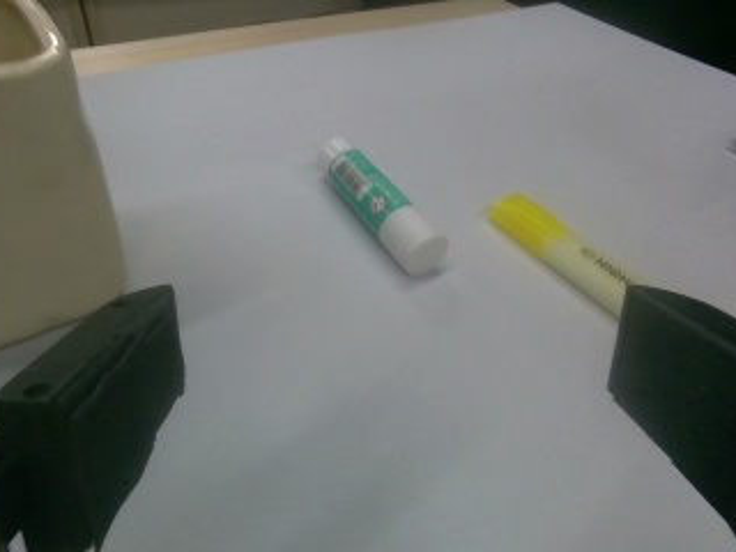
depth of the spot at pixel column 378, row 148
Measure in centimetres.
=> 33.5 cm
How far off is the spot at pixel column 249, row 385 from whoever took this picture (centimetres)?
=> 19.8 cm
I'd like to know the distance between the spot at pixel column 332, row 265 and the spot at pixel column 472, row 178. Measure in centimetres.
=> 12.6 cm
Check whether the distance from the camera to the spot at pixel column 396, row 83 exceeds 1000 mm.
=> no
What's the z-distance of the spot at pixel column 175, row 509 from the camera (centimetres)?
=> 16.2 cm
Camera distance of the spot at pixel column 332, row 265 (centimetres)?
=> 25.1 cm
